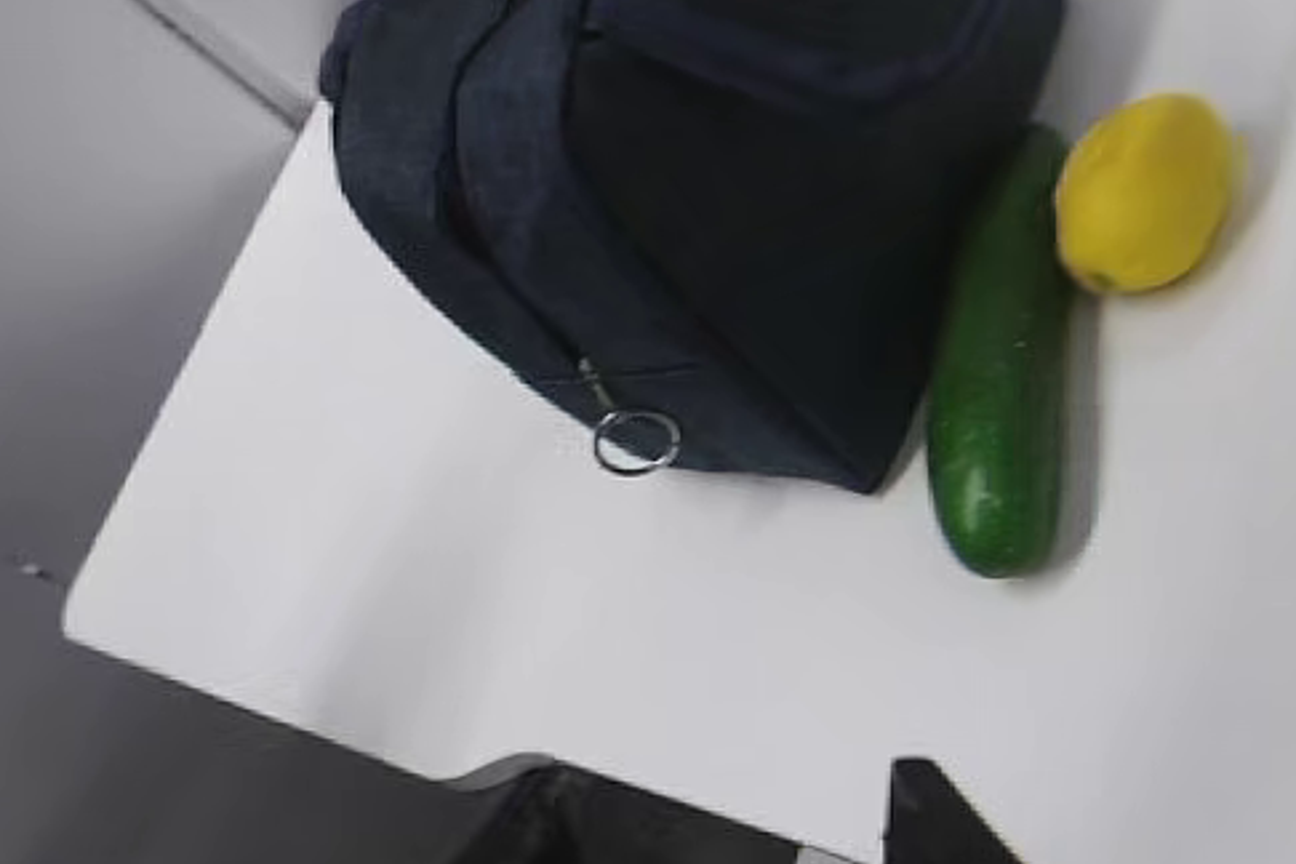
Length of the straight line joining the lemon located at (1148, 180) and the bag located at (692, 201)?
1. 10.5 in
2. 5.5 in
2
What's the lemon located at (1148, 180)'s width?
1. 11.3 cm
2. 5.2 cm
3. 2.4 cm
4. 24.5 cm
2
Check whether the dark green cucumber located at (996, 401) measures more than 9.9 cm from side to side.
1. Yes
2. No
2
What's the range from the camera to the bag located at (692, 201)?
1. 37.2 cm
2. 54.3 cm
1
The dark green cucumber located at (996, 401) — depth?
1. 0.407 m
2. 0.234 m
1
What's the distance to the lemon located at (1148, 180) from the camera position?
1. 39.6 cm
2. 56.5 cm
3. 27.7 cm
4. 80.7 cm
1
